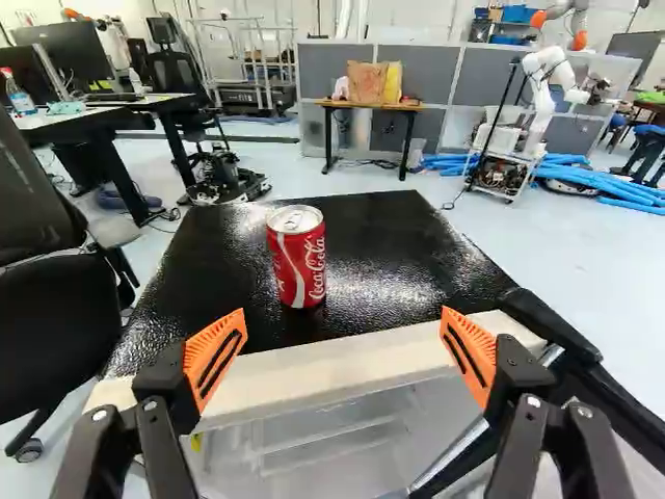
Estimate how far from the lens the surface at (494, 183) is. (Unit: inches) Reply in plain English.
The surface at (494, 183) appears at a camera distance of 95.2in.
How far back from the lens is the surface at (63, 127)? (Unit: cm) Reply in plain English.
The surface at (63, 127) is at a depth of 120.2cm.
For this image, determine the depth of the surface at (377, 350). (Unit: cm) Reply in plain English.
The surface at (377, 350) lies at roughly 24.2cm from the camera.
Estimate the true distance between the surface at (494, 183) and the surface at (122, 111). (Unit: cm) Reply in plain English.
The distance of the surface at (494, 183) from the surface at (122, 111) is about 296.2cm.
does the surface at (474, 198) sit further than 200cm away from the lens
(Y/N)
Y
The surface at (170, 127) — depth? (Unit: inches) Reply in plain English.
From the lens, the surface at (170, 127) is about 71.9in away.
